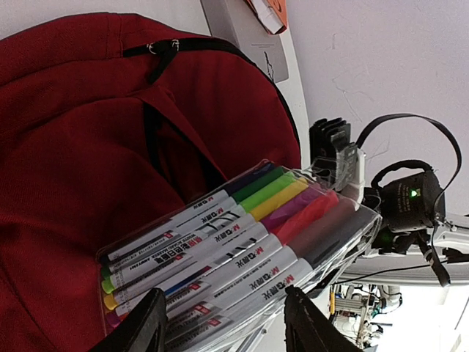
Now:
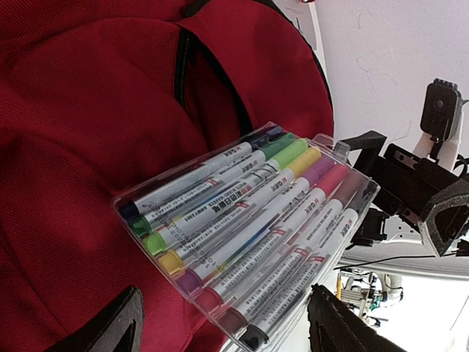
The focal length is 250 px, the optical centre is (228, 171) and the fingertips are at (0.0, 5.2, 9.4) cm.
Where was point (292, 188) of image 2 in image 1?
[237, 236]
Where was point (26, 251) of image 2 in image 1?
[32, 299]
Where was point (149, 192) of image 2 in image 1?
[122, 246]
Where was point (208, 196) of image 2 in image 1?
[158, 248]
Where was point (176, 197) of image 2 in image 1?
[137, 250]
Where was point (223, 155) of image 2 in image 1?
[192, 208]
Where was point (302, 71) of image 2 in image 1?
[267, 111]
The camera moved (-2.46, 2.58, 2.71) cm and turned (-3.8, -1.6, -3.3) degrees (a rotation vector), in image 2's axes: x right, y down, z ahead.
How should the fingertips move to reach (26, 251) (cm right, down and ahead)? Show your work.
Same point in image 1: (32, 299)
Lens distortion: too large to triangulate
Depth by eye: about 8.5 cm
Right of the camera: about -9.4 cm
Down from the camera: about 3.7 cm
Offset = (right, down, depth) - fingertips = (-9.4, 3.7, 8.5) - (0.0, 5.2, 9.4) = (-9.4, -1.5, -0.9) cm
If I closed now, would that point be between the fingertips? no
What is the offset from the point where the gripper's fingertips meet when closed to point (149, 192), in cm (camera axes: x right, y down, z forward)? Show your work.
Same point in image 1: (122, 246)
Lens distortion: too large to triangulate
Depth by eye: about 12.5 cm
Right of the camera: about -4.1 cm
Down from the camera: about 1.1 cm
Offset = (right, down, depth) - fingertips = (-4.1, 1.1, 12.5) - (0.0, 5.2, 9.4) = (-4.1, -4.1, 3.1) cm
If I closed now, would that point be between the fingertips? no
